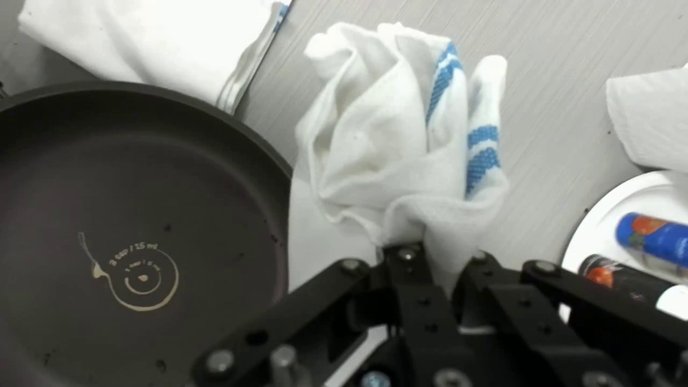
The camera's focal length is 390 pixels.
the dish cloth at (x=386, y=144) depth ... 15.1 cm
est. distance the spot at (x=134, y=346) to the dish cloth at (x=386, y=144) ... 32.5 cm
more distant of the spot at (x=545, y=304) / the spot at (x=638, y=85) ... the spot at (x=638, y=85)
